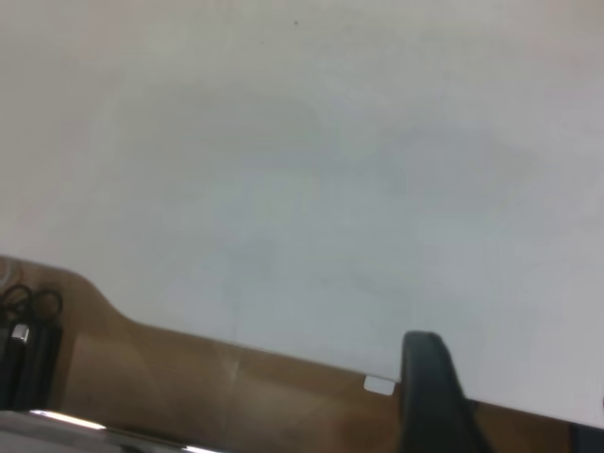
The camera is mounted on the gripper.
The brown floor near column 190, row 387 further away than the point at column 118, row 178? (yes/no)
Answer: Yes.
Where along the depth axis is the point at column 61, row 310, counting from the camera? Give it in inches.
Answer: 50.0 inches, roughly.
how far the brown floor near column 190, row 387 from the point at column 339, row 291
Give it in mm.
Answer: Just about 908 millimetres.
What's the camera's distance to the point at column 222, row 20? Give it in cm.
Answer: Close to 45.9 centimetres.
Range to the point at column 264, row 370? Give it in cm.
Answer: Somewhere near 123.0 centimetres.
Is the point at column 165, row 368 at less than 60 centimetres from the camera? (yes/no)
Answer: No.
